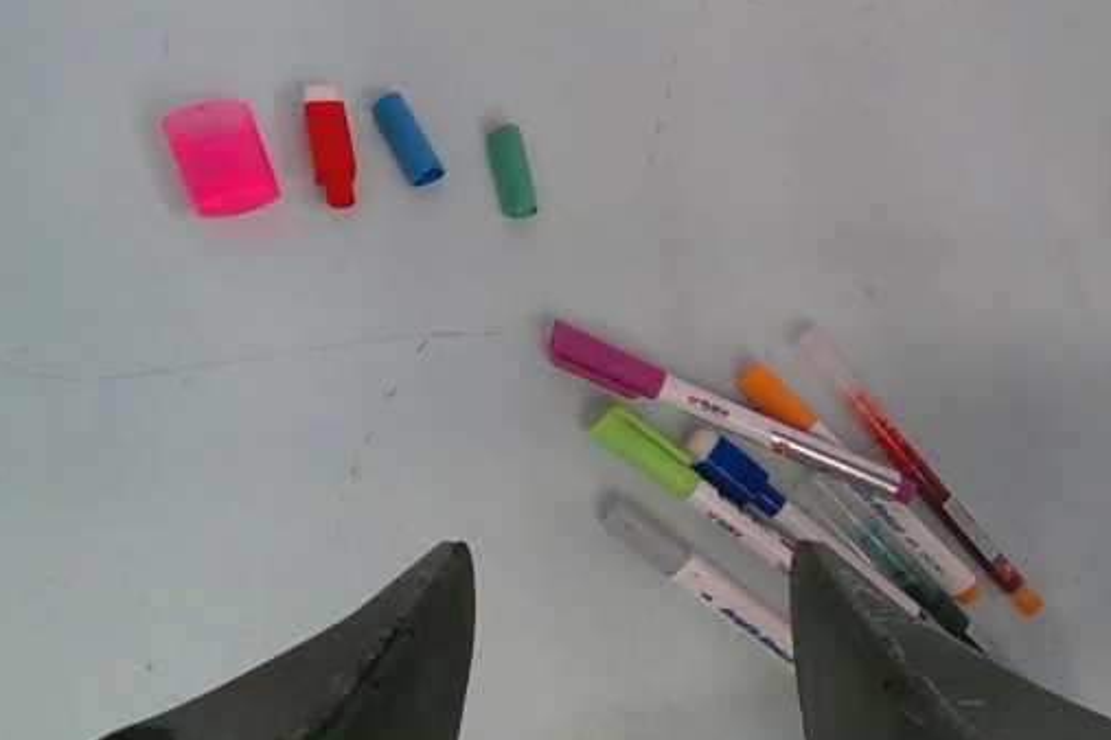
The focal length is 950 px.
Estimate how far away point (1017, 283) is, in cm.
40.6
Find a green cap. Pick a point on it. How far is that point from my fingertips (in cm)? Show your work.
Where the fingertips would meet: at (633, 563), depth ≈ 14.9 cm
Green cap: at (619, 432), depth ≈ 31.7 cm
Forward = object depth − fingertip depth = 31.7 − 14.9 = 16.8 cm
Right of the fingertips ≈ -0.7 cm
Down from the fingertips ≈ -2.4 cm
Distance = √(forward² + right² + down²) = √(16.8² + (-0.7)² + (-2.4)²) = 17.0 cm
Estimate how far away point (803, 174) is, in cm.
37.8
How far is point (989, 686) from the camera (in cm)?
8.8
